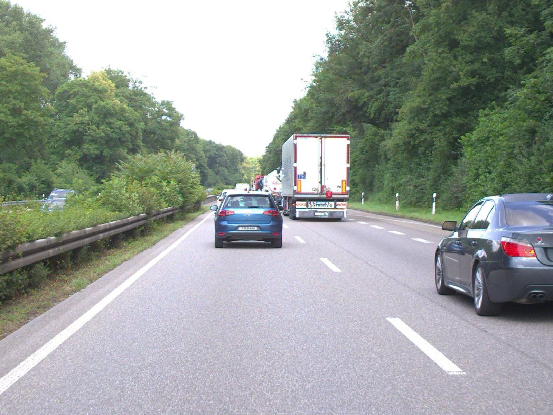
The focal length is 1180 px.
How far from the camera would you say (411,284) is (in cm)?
1873

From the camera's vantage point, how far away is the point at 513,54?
61740 millimetres

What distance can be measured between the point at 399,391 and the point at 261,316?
5110mm

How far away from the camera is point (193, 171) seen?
52857 mm

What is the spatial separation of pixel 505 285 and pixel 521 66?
4988cm

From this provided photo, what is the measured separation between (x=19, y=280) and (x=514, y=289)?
20.4 ft

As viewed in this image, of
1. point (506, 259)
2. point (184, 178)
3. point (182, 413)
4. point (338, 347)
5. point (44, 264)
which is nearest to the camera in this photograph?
point (182, 413)

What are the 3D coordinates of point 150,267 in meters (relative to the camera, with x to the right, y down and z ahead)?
(-2.31, 1.10, 21.67)

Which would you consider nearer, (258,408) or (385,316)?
(258,408)

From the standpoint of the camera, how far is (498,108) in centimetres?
5409

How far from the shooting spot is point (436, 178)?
234 feet

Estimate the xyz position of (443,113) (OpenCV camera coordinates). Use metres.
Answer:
(8.88, -4.97, 63.22)

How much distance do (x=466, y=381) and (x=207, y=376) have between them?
80.5 inches

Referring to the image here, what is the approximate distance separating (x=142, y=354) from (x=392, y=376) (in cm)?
242

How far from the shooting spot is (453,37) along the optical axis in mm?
64463

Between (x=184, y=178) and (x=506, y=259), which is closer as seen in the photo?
(x=506, y=259)

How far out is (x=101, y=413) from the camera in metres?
8.08

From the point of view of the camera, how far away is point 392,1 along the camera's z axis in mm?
79390

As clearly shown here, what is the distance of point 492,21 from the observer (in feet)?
199

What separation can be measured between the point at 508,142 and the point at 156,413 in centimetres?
4272

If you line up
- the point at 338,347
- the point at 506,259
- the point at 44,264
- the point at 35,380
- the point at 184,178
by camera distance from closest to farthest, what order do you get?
the point at 35,380 → the point at 338,347 → the point at 506,259 → the point at 44,264 → the point at 184,178

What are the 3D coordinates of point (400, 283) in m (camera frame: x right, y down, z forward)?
(1.97, 1.20, 18.86)

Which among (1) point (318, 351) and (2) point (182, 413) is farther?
(1) point (318, 351)
